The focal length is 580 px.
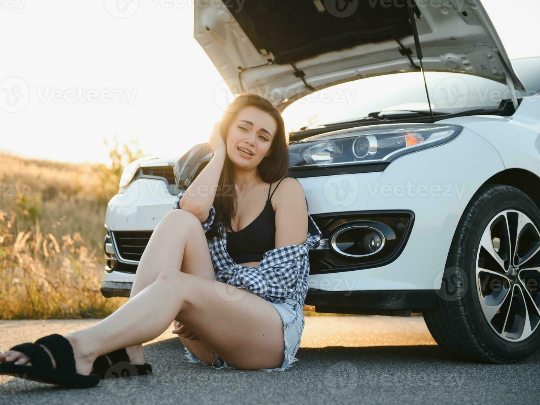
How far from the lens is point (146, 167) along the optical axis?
366cm

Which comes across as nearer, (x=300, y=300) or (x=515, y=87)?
(x=300, y=300)

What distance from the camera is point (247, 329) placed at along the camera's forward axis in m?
2.34

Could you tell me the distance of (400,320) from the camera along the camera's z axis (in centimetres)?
553

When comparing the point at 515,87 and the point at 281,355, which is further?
the point at 515,87

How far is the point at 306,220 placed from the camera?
262cm

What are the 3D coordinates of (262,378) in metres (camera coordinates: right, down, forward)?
(-0.03, 0.71, 2.31)

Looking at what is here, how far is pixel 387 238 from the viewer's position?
8.47 feet

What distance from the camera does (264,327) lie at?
2381 millimetres

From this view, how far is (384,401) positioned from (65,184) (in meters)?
19.0

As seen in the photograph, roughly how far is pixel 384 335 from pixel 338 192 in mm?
2082

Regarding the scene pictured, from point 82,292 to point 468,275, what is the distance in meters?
3.75

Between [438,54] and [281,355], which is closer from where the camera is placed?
[281,355]

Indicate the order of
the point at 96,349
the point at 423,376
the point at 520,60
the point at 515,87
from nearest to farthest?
the point at 96,349, the point at 423,376, the point at 515,87, the point at 520,60

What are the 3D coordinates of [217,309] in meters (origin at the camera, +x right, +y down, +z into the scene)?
(-0.21, 0.43, 2.30)

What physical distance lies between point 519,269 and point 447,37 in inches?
49.3

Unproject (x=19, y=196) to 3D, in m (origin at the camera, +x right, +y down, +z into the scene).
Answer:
(-2.56, -0.06, 5.86)

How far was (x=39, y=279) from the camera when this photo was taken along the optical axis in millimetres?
5053

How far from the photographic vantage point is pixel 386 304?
8.42ft

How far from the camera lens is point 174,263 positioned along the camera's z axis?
242 cm

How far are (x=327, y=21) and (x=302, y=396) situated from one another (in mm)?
2293

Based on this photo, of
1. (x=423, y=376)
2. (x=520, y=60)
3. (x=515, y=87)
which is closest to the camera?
(x=423, y=376)

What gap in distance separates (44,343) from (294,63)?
2.61 m
